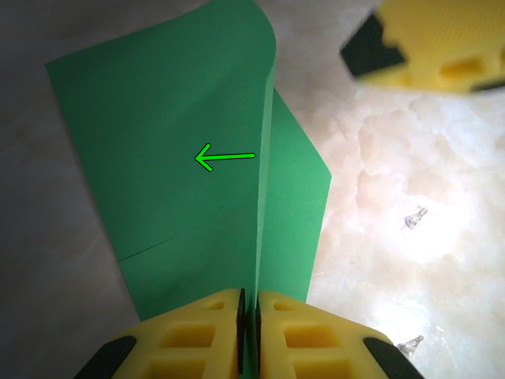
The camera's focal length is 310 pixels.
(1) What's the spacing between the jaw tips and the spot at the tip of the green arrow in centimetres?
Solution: 6.4 cm
